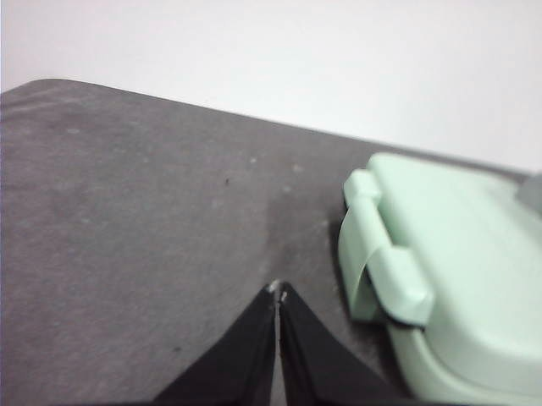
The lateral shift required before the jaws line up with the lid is 4 inches right.
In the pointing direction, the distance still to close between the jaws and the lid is 4 inches.
